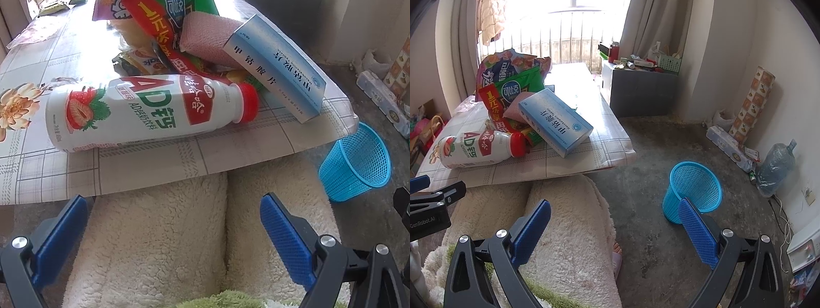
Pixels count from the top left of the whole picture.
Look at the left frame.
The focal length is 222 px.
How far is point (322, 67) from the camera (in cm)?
110.9
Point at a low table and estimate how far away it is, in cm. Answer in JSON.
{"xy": [29, 167], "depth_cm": 20.6}
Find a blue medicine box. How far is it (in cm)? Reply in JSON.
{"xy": [278, 69], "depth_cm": 20.8}
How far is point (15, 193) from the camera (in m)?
0.186
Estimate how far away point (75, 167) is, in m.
0.208
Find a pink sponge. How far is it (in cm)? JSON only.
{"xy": [209, 38], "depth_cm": 24.3}
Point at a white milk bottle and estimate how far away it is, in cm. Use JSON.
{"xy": [145, 112], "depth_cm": 18.1}
